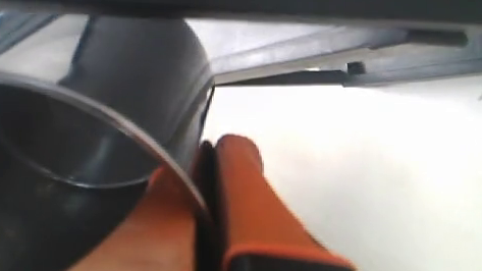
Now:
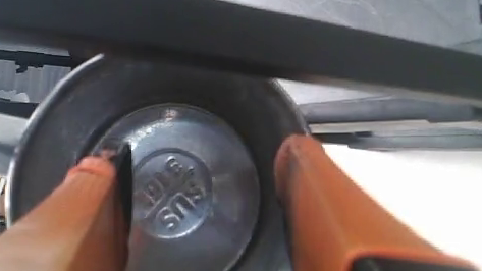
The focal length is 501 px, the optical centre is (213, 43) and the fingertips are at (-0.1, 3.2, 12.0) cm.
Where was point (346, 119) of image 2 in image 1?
[304, 57]
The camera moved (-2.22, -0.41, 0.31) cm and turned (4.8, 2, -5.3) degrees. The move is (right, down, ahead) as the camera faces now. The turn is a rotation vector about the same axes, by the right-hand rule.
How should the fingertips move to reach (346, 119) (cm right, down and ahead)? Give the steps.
Same point in image 1: (304, 57)
Lens distortion: small
Without the rotation = (304, 57) rotated by (-4.8, -2, 5.3) degrees = (283, 107)
Parallax in x = 283 − 346 = -63 px
Pixels from centre = 283 − 213 = 70 px
Depth = (focal length × move right − pixels from centre × move ahead) / parallax = (501 × (-2.22) − 70 × 0.31) / (-63) = (-1112.22 − 21.7) / (-63) = -1133.92 / (-63) = 18.0 cm
Right of the camera = (x − centre x) × depth / focal length = (346 − 213) × 18.0 / 501 = 4.8 cm
Down from the camera = (y − centre y) × depth / focal length = (119 − 43) × 18.0 / 501 = 2.7 cm
From the fingertips = (right, down, depth) − fingertips = (4.8, 2.7, 18.0) − (-0.1, 3.2, 12.0) = (4.9, -0.5, 6.0) cm
Between the fingers? no
